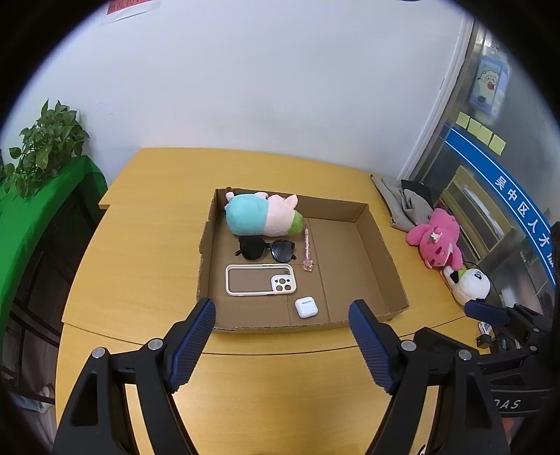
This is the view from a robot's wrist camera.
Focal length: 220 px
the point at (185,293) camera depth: 0.41 metres
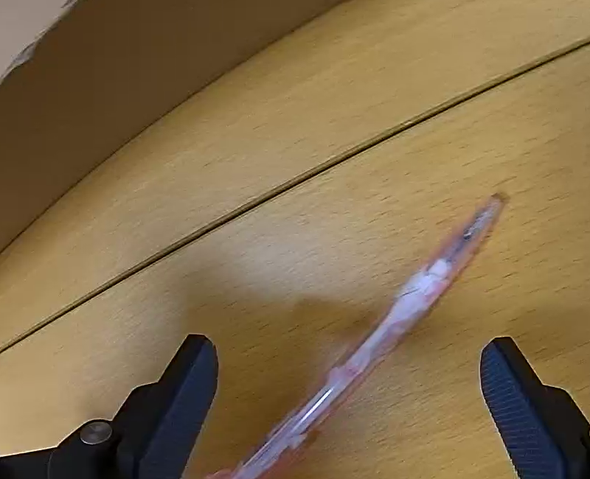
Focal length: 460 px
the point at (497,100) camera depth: 0.12 metres
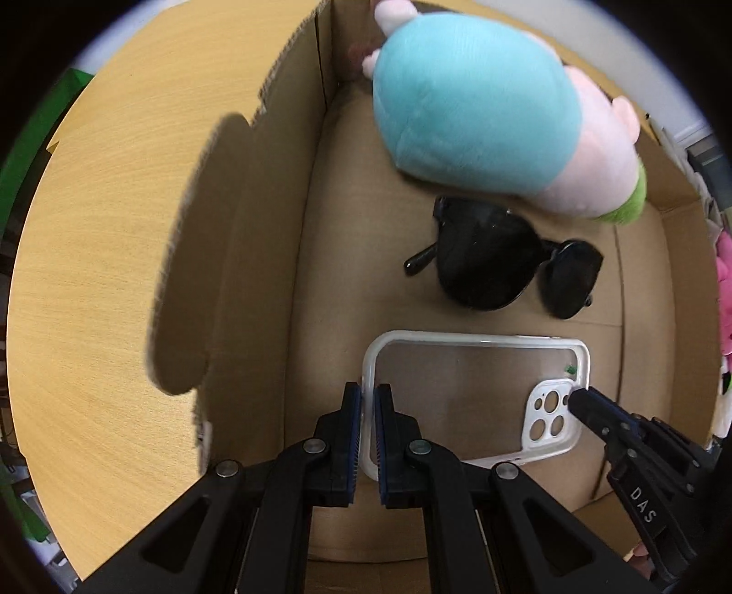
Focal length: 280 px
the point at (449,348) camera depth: 0.14 metres
